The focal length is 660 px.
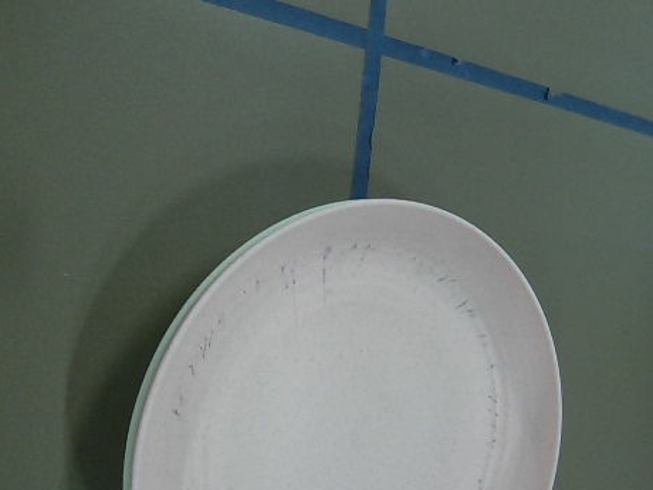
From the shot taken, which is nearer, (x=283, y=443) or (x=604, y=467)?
(x=283, y=443)

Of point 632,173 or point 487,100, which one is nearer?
point 487,100

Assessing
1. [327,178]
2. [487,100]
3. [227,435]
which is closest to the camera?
[227,435]

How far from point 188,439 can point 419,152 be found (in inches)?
7.21

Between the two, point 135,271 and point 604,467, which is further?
point 604,467

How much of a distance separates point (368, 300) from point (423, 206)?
5.3cm

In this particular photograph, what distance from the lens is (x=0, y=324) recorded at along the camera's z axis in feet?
0.81

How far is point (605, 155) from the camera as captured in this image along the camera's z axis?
0.42 metres

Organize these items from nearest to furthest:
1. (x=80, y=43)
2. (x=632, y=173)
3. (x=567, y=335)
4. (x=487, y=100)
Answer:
1. (x=80, y=43)
2. (x=487, y=100)
3. (x=567, y=335)
4. (x=632, y=173)

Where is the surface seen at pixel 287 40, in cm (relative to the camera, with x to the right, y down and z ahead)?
(-1.8, -9.4, 30.6)

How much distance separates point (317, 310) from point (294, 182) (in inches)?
2.38

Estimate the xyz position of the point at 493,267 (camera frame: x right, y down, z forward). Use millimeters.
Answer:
(83, 11, 334)

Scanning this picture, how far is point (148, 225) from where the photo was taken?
10.77 inches

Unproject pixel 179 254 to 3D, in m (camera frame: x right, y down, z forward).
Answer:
(-0.063, 0.004, 0.281)

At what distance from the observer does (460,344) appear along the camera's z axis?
0.35 m

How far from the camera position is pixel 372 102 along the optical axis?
331mm

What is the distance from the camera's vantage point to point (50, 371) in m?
0.26

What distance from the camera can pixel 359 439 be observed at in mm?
322

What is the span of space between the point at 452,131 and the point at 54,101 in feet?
0.66

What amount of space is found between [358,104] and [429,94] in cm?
4.5

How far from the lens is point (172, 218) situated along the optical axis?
27.9cm

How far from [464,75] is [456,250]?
0.10 metres

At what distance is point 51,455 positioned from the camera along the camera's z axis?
0.839 feet
